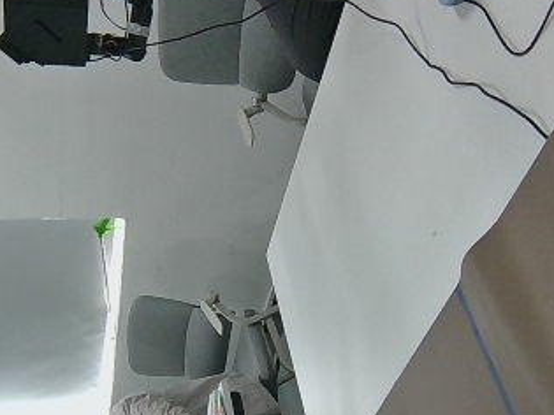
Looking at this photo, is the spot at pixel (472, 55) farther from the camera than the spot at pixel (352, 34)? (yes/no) No
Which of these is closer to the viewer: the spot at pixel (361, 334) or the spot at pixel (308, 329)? spot at pixel (361, 334)
